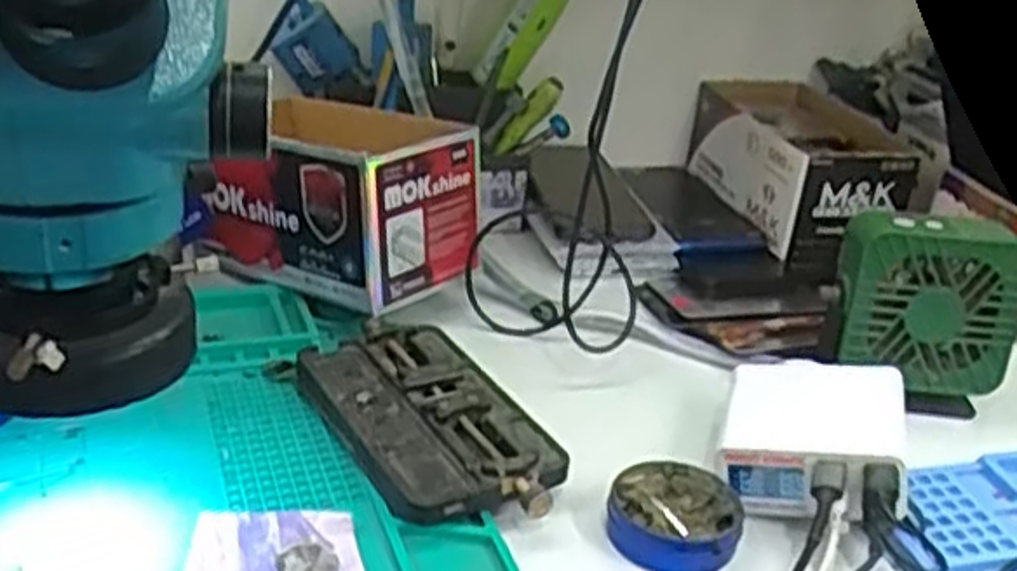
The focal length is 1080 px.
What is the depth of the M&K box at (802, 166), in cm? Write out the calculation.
Edges: (701, 81), (845, 226)
Actual span ≈ 16.3 cm
Apparent span = √((845 − 701)² + (226 − 81)²) = 204 px
Depth = focal length × actual span / apparent span = 1080 × 16.3 / 204 = 86.3 cm
